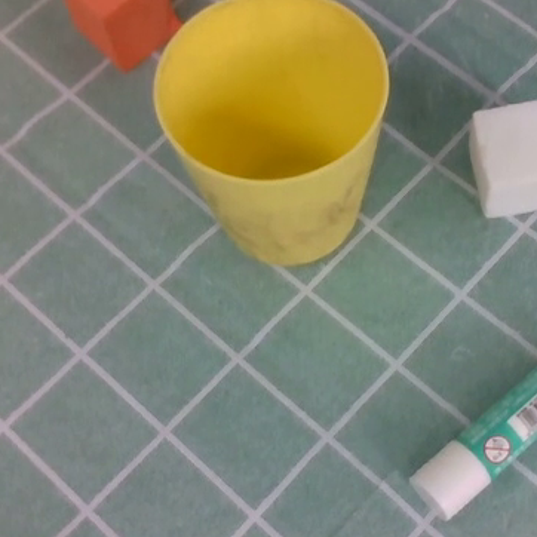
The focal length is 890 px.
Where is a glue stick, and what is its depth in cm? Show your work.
Position in the image: (463, 469)
Edge pixels: (494, 407), (529, 445)
Size in the image = √((529 − 494)² + (445 − 407)²) = 52 px
Real size ≈ 1.8 cm
Distance from the camera = focal length × real size ÷ size in the image = 890 × 1.8 ÷ 52 = 30.8 cm
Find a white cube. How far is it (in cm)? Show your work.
Position in the image: (522, 162)
Edge pixels: (511, 106), (530, 211)
Size in the image = √((530 − 511)² + (211 − 106)²) = 107 px
Real size ≈ 4.3 cm
Distance from the camera = focal length × real size ÷ size in the image = 890 × 4.3 ÷ 107 = 35.8 cm
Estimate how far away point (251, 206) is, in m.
0.302
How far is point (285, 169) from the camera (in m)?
0.386
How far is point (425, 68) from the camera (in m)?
0.404
